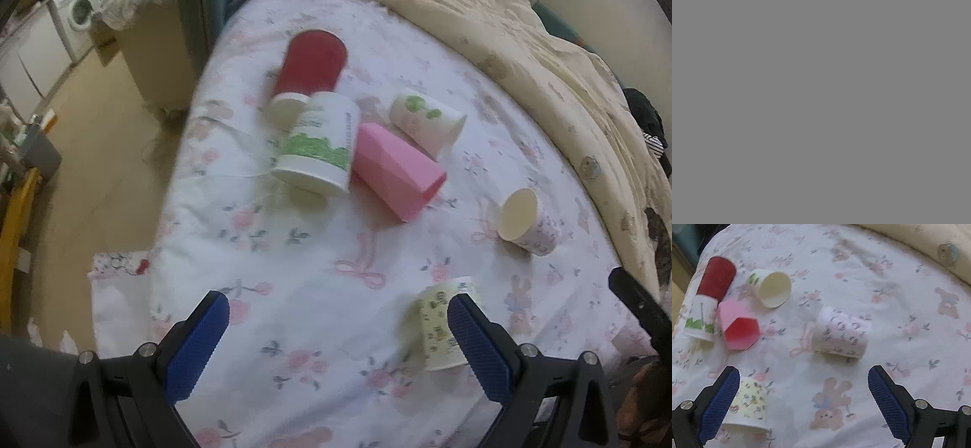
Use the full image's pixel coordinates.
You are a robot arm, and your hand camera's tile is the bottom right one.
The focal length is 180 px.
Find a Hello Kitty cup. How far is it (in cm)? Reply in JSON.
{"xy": [840, 334], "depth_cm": 22.4}
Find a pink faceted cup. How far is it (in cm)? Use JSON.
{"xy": [738, 327], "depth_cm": 27.7}
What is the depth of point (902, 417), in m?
0.064
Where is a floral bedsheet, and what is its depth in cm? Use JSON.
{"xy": [913, 306], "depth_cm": 26.6}
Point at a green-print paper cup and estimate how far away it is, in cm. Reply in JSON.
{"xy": [700, 319], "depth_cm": 29.4}
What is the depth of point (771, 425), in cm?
22.1
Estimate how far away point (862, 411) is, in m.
0.203
